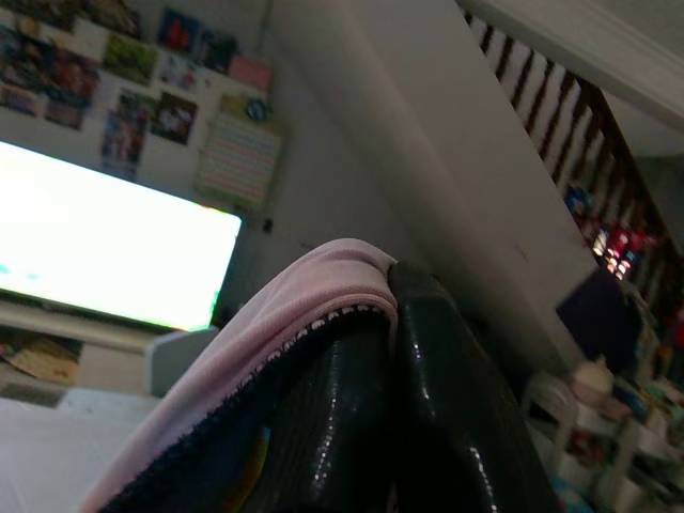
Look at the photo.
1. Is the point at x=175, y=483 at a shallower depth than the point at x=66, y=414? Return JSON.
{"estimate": true}
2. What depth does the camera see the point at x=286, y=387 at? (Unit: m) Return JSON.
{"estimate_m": 0.065}
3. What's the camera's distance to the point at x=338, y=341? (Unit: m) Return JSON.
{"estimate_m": 0.065}
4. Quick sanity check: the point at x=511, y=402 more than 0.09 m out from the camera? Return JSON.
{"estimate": false}
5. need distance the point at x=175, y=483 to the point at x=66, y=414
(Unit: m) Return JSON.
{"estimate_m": 0.816}
